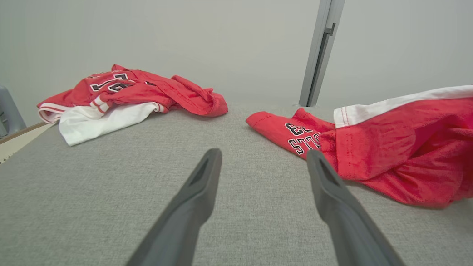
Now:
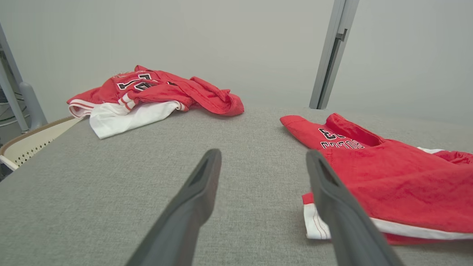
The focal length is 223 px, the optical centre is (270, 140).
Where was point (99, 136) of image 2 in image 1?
[69, 143]
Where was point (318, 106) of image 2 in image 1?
[308, 103]
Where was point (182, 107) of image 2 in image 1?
[160, 108]
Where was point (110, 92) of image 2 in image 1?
[82, 94]
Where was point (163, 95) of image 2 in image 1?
[139, 96]
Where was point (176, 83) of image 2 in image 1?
[155, 82]
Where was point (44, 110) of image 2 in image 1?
[22, 114]
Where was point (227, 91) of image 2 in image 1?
[210, 91]
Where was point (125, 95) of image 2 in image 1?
[98, 97]
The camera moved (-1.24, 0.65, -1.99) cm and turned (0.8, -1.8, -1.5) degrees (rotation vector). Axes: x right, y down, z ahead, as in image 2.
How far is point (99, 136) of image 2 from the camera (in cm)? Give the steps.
In image 1: (69, 143)
Lens distortion: too large to triangulate
Depth by eye ≈ 30.7 cm
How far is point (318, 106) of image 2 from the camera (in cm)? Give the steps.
In image 1: (308, 103)
Lens distortion: small
Corrected for the turn = (308, 103) rotated by (-0.8, 1.8, 1.5) degrees = (316, 107)
Disparity in x = 316 - 318 = -2 px, too small to triangulate
Depth by eye ≈ 80.6 cm
